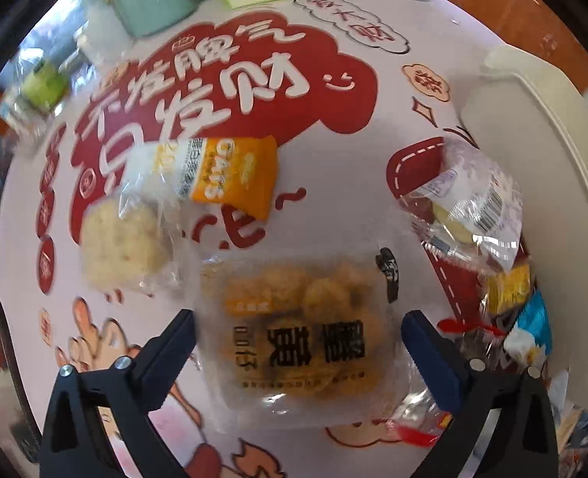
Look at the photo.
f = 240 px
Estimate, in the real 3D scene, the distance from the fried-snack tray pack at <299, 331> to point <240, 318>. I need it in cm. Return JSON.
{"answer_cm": 2.5}
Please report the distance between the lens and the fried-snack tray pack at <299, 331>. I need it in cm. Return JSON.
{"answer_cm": 8.5}
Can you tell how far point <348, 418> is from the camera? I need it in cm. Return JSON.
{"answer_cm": 8.3}
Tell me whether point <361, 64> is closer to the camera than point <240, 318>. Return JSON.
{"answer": false}
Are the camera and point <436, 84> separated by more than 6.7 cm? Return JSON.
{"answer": true}
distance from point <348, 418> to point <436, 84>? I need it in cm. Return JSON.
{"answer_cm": 27.1}
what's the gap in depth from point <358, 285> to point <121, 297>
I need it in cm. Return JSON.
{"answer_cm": 4.7}
